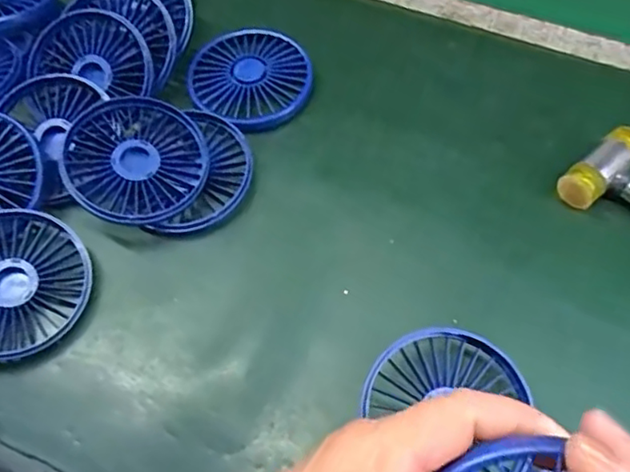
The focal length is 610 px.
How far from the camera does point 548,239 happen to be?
38.0 centimetres

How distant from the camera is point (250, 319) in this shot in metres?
0.36

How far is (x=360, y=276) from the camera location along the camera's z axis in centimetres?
36.6

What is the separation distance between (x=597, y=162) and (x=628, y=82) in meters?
0.10

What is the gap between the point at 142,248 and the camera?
1.269 feet

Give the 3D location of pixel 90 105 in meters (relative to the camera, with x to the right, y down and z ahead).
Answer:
(-0.147, -0.086, 0.403)

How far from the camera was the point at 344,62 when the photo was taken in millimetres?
456

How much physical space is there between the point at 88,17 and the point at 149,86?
0.07m

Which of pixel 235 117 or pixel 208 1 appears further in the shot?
pixel 208 1

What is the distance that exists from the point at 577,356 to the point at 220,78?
0.29m

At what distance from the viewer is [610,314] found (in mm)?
353

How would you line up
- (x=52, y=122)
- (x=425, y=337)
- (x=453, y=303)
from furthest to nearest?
(x=52, y=122) > (x=453, y=303) > (x=425, y=337)

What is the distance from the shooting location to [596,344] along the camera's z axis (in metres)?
0.35

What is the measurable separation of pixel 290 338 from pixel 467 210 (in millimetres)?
139

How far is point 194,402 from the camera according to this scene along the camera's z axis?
13.18 inches

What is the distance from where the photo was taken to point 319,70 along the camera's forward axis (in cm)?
45.2

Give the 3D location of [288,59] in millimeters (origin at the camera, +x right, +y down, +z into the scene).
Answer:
(-19, -126, 439)

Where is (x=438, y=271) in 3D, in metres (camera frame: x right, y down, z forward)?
(0.074, 0.021, 0.369)

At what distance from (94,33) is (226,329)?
0.763 ft

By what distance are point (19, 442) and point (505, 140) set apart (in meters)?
0.34

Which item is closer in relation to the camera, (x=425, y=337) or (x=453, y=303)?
(x=425, y=337)

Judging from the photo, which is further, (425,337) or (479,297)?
(479,297)

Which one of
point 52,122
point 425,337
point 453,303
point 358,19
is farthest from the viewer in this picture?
point 358,19
